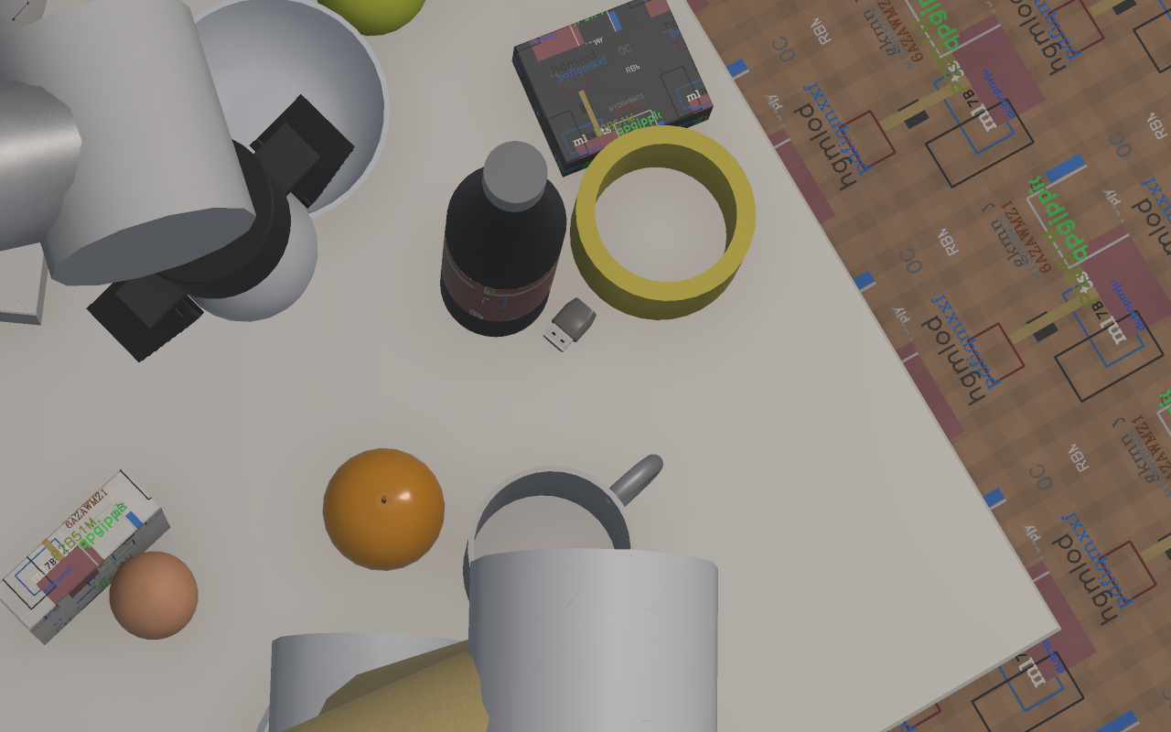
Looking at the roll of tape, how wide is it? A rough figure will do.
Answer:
0.1 meters
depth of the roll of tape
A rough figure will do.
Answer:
1.6 meters
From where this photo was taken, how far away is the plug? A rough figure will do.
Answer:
1.6 meters
